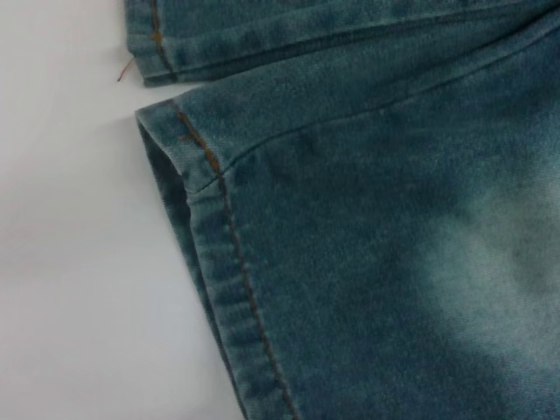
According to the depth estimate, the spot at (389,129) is 0.233 m from the camera.
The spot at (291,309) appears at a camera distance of 0.229 m.
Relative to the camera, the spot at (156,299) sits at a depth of 0.235 m.
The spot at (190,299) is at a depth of 0.235 m.
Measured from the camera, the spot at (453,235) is 0.230 m away.
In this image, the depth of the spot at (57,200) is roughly 0.244 m.
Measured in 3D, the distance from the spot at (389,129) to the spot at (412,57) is 0.031 m.
